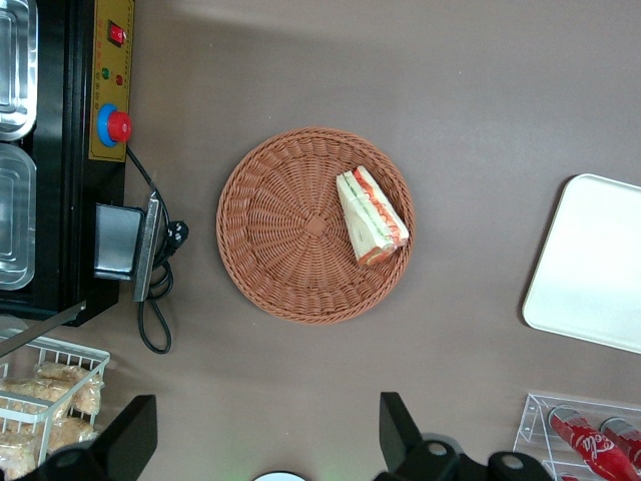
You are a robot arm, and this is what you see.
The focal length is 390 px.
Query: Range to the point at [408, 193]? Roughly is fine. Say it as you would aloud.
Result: Fifty-six centimetres.
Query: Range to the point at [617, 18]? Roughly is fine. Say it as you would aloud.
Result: Fifty-eight centimetres.
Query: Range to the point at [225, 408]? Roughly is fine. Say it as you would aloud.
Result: Sixty-eight centimetres.
